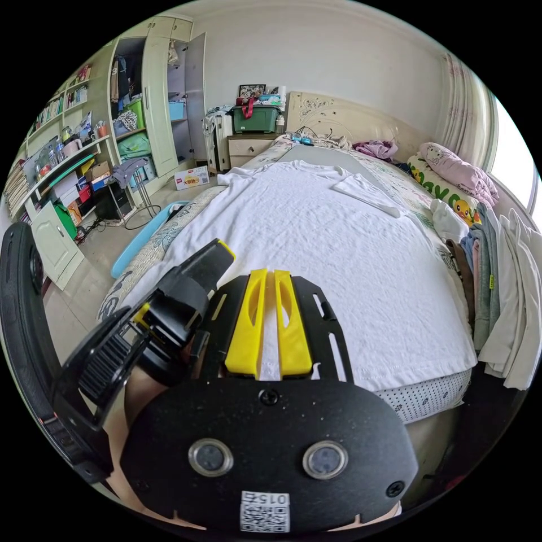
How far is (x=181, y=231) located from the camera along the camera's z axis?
249 millimetres

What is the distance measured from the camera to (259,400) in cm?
4.3

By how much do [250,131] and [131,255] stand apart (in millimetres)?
1811

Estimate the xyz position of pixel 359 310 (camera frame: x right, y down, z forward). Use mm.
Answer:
(104, 42, 165)

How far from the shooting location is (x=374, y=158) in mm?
1132

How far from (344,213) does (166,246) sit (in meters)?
0.34

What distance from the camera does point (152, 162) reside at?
131.3 cm

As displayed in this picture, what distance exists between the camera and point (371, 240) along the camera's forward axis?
0.819ft

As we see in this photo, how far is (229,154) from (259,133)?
1.395 ft

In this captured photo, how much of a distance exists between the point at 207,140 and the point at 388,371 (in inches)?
86.35

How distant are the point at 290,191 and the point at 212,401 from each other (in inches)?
15.75

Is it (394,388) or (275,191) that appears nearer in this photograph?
(394,388)

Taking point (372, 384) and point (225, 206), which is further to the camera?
point (225, 206)

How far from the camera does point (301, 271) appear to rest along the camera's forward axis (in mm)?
198

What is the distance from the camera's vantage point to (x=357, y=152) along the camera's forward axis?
118.5 centimetres

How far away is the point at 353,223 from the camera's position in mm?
277

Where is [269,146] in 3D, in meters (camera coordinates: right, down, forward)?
(-0.013, -1.268, 1.279)

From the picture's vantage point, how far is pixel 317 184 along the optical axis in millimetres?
397

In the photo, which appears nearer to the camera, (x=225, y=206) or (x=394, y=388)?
(x=394, y=388)

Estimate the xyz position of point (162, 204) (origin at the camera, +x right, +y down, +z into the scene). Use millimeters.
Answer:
(-1116, -715, 1315)

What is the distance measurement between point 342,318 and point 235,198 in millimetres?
318

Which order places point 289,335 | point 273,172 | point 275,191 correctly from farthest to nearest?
point 273,172
point 275,191
point 289,335

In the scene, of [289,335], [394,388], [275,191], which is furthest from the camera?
[275,191]
